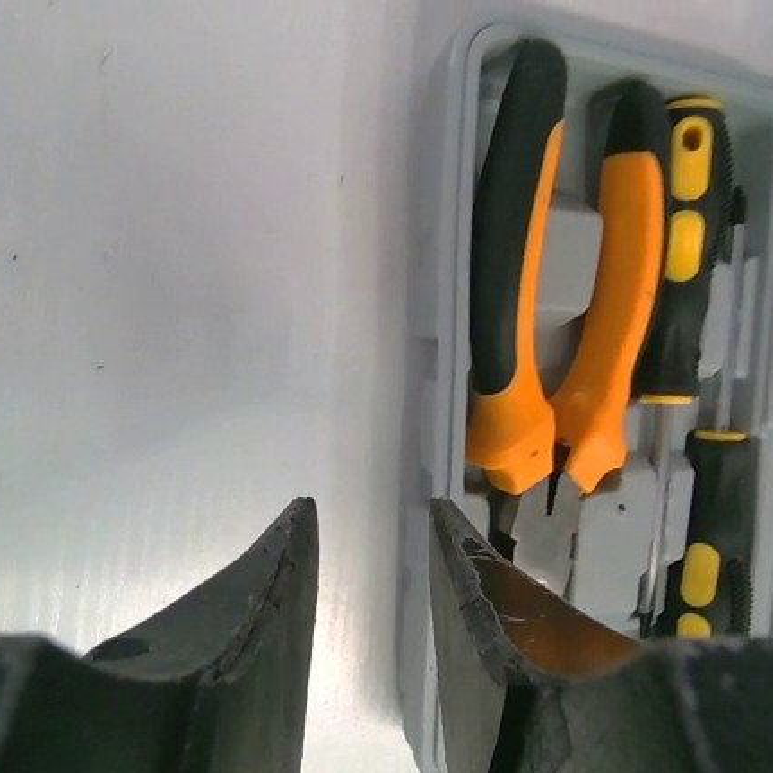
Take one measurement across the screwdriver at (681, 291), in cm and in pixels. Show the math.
Actual size ≈ 15.4 cm
Opposite edges: (639, 624), (706, 97)
Size in pixels = √((706 − 639)² + (624 − 97)²) = 531 px
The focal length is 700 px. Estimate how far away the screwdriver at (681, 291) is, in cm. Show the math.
Distance from the camera = focal length × actual size / size in pixels = 700 × 15.4 / 531 = 20.3 cm
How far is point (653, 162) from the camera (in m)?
0.184
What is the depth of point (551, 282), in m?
0.186
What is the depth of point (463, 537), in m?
0.119
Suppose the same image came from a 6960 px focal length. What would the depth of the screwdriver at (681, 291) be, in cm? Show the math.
Distance from the camera = focal length × actual size / size in pixels = 6960 × 15.4 / 531 = 201.9 cm
